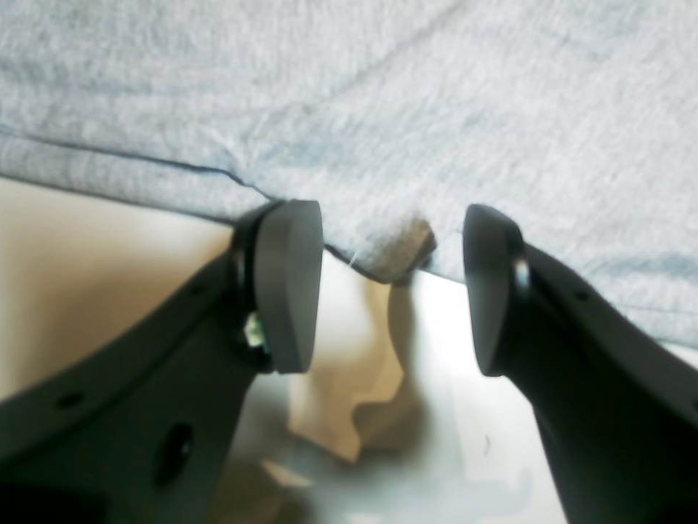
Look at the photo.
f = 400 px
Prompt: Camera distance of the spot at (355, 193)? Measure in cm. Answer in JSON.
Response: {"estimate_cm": 13.9}

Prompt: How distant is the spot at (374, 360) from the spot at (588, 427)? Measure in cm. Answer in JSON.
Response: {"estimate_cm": 8.5}

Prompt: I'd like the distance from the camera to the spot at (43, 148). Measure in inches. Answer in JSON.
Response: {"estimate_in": 5.4}

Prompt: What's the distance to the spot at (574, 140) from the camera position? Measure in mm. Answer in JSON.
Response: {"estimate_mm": 138}

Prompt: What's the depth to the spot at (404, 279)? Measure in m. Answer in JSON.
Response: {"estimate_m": 0.144}

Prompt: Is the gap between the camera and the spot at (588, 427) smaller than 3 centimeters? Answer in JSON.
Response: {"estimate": false}

